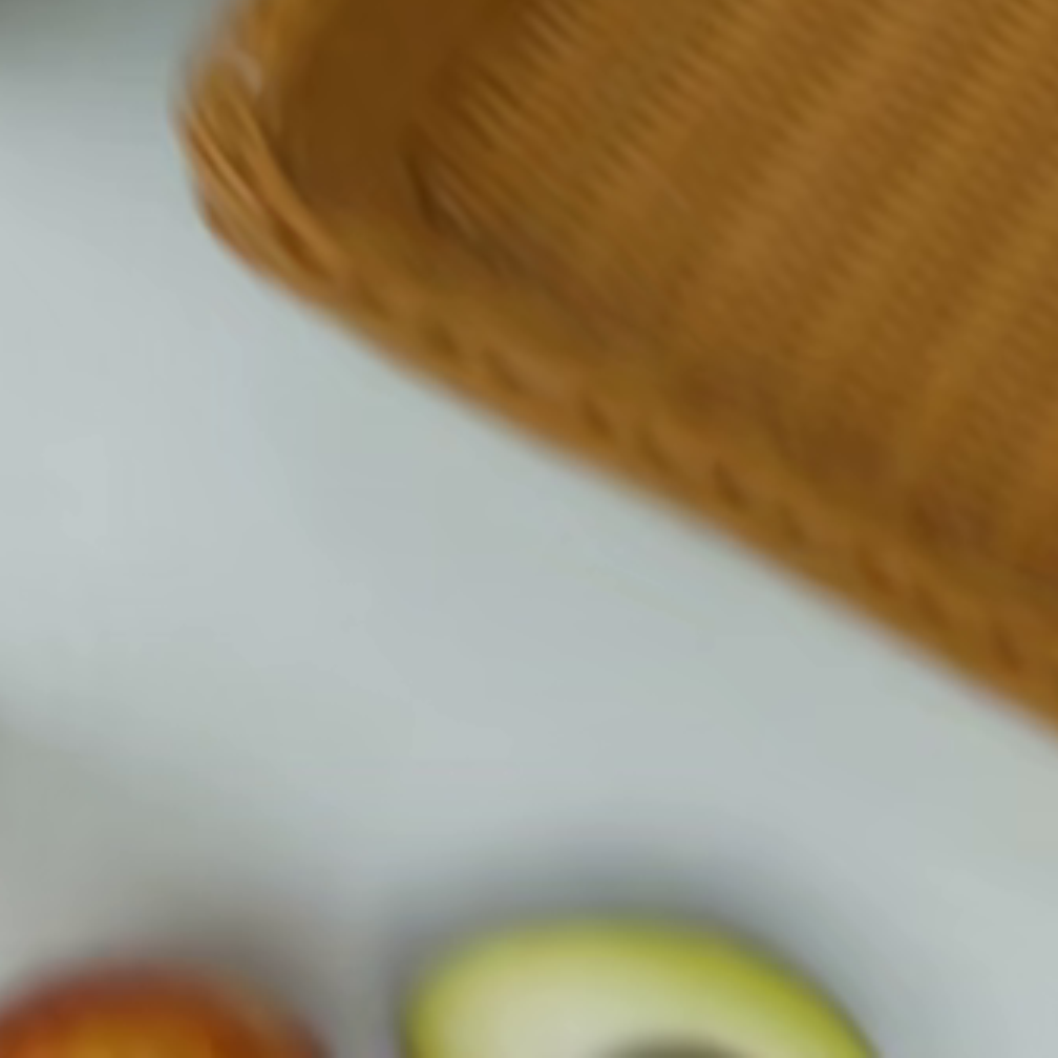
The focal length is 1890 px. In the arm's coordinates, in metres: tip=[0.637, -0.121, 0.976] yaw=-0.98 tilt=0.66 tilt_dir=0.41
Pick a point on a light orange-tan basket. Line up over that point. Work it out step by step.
Light orange-tan basket: pixel (895, 51)
Spot straight below the gripper: (354, 803)
Gap right in the image ~ 0.109 m
Gap up in the image ~ 0.151 m
Image right, in the arm's axes = (cos(yaw), sin(yaw)) = (cos(-0.98), sin(-0.98)) = (0.557, -0.830)
Image up, in the arm's axes = (-sin(yaw), cos(yaw)) = (0.830, 0.557)
Move = gap right * image right + gap up * image up = 0.109 * (0.557, -0.830) + 0.151 * (0.830, 0.557) = (0.186, -0.006) m
Target = tip + move = (0.637, -0.121) + (0.186, -0.006) = (0.823, -0.127) m
Distance to move = sqrt(0.186**2 + (-0.006)**2) = 0.186 m
Lined up before the move (within 0.02 m)? 0.186 >= 0.02, so no
